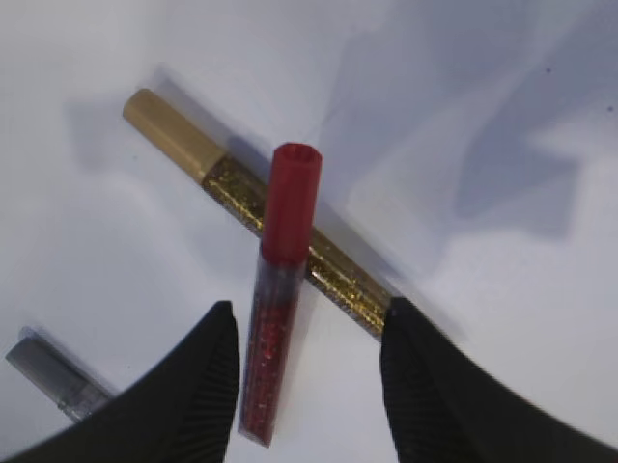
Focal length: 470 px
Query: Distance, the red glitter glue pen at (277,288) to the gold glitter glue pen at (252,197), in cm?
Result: Roughly 2.9 cm.
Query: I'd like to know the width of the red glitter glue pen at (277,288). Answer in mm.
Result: 14 mm, roughly.
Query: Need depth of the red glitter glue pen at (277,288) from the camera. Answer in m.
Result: 0.141 m.
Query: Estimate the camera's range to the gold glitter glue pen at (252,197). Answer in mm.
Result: 145 mm, roughly.
